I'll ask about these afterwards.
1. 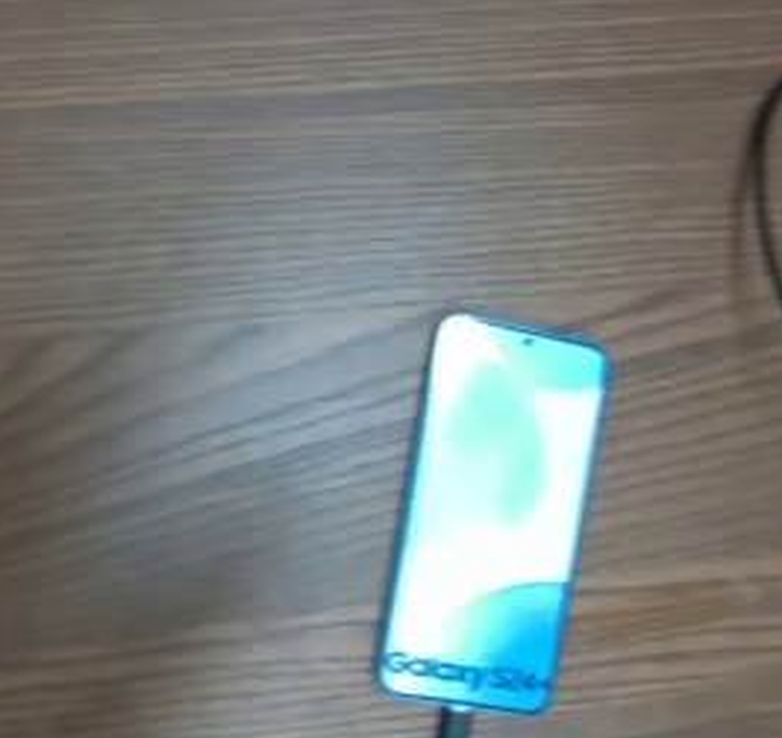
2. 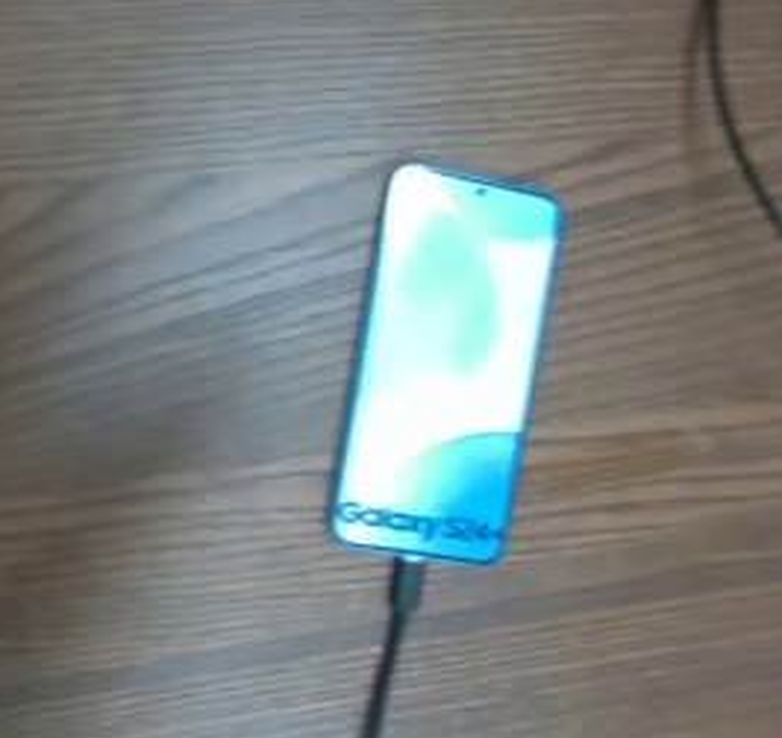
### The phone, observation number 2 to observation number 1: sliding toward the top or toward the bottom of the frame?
Toward the bottom

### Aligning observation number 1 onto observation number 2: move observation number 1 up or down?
Up

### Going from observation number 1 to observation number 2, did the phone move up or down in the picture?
Up

